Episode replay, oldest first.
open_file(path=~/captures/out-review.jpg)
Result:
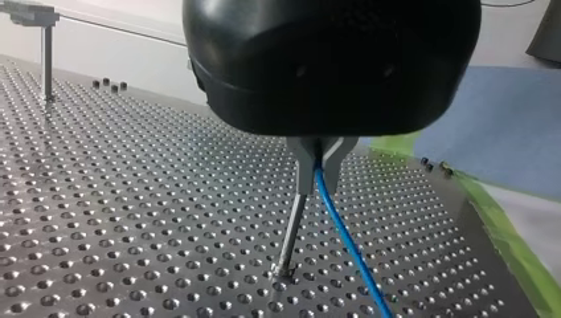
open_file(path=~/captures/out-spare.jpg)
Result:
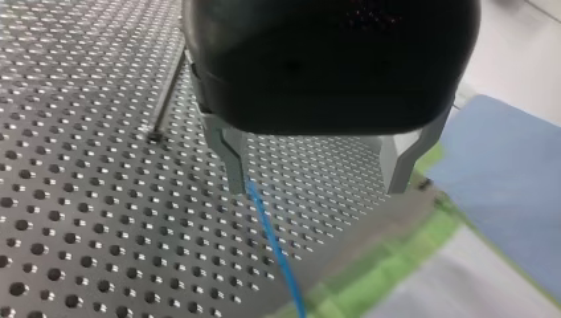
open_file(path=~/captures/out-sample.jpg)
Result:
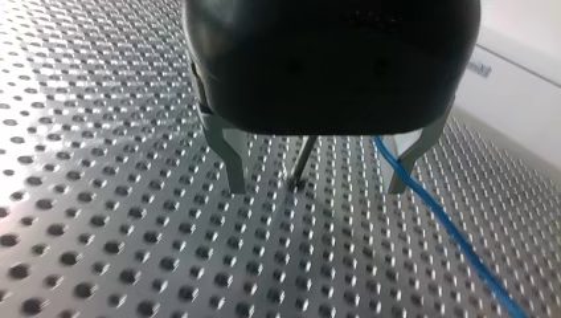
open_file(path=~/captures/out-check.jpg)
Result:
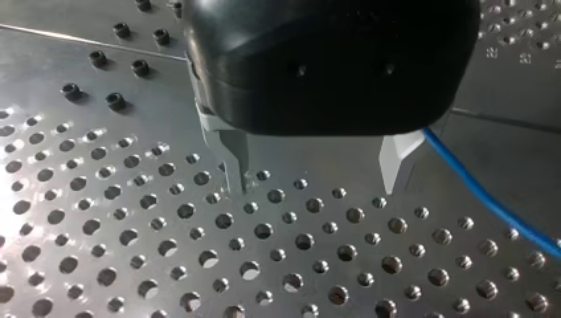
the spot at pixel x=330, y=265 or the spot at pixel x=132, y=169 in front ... The spot at pixel x=330, y=265.
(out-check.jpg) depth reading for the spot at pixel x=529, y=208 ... 19.1 cm.
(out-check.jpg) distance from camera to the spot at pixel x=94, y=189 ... 20.5 cm.
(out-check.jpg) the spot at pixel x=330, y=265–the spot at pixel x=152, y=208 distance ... 9.0 cm.
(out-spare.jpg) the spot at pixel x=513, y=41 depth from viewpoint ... 106.0 cm.
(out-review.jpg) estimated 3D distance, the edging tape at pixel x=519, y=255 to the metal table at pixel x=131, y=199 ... 37.3 cm.
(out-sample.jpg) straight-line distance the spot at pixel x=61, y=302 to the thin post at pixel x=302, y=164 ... 17.2 cm.
